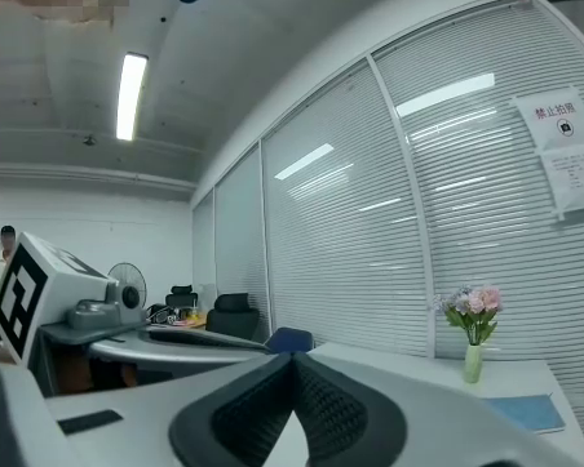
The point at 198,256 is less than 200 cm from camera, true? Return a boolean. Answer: false
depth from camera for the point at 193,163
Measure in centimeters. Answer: about 346.2 cm
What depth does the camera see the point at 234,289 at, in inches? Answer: about 73.1 in
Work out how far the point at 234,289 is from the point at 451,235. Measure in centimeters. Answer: about 180.5 cm
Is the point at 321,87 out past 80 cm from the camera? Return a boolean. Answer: true
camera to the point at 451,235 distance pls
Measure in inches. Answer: about 24.9 in
